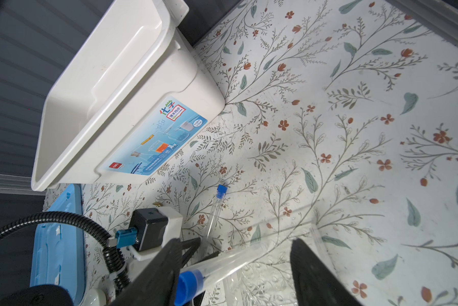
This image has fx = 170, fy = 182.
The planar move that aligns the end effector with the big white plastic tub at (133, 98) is 13.3 cm left and 4.1 cm up.
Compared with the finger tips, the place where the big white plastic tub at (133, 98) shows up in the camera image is higher.
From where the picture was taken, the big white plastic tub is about 22.9 cm away.
